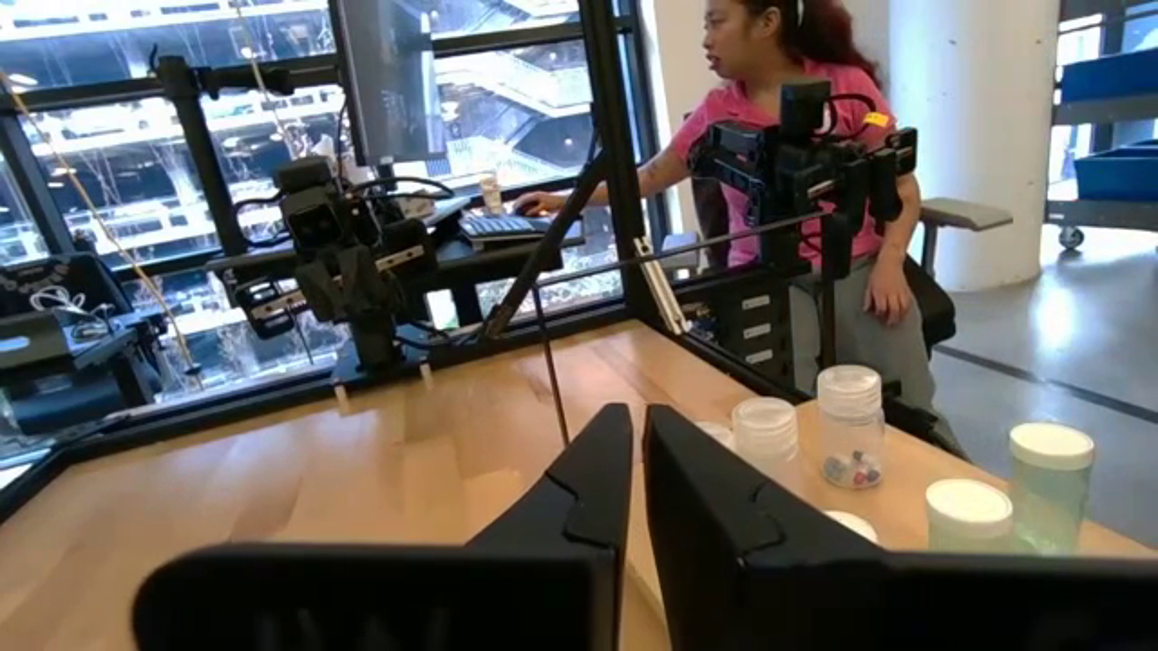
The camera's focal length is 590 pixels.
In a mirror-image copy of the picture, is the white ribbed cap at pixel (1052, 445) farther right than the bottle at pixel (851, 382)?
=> No.
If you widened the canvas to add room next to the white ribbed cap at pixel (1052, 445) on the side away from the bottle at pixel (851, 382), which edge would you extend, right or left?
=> Right.
